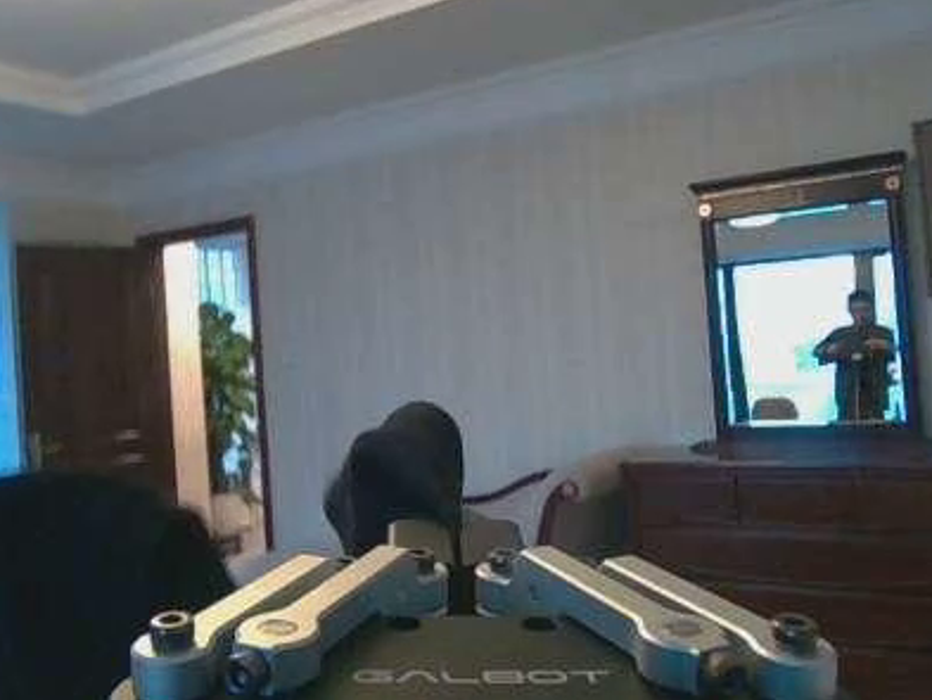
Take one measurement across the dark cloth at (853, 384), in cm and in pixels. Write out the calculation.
Actual size ≈ 32.8 cm
Edge pixels: (853, 326), (853, 418)
Apparent size = 418 - 326 = 92 px
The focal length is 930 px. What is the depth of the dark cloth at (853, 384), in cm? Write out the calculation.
Depth = focal length × actual size / apparent size = 930 × 32.8 / 92 = 331.6 cm
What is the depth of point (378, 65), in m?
3.727
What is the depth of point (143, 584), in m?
0.343
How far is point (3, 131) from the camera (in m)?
4.340
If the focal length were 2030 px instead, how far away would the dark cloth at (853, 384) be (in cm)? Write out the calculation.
Depth = focal length × actual size / apparent size = 2030 × 32.8 / 92 = 723.7 cm
